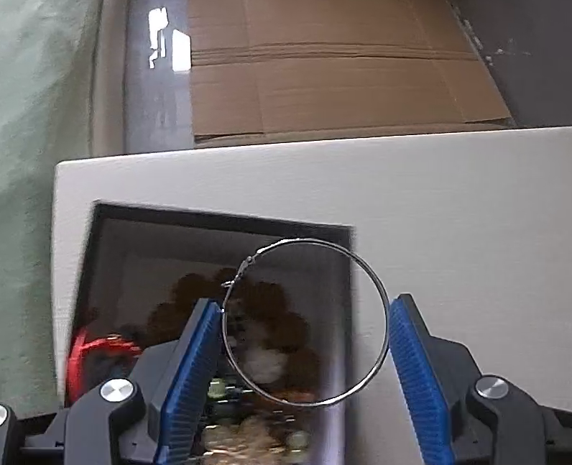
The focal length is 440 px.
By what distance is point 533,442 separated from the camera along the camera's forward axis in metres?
0.064

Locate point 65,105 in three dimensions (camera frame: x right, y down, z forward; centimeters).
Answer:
(-16.5, -9.1, 28.9)

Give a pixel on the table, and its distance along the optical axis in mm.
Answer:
(486, 203), 260 mm

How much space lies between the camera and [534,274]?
24.5cm

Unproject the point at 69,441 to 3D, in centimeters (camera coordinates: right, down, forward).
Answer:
(-3.7, 3.6, 6.3)

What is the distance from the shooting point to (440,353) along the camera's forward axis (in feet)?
0.319

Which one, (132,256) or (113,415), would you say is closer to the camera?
(113,415)

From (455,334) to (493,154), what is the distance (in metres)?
0.130

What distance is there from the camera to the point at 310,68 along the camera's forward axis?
33.98 inches

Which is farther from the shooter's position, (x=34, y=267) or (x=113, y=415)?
(x=34, y=267)

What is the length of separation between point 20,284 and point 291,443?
16.2 centimetres

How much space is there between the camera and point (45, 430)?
72mm

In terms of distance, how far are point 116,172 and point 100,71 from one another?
31.7 cm

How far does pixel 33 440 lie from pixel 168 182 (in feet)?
0.594

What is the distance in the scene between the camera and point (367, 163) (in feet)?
0.848

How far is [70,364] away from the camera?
0.136 m

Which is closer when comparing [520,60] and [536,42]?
[536,42]

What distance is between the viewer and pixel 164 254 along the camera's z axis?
0.193 metres

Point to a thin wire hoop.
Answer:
[306, 323]
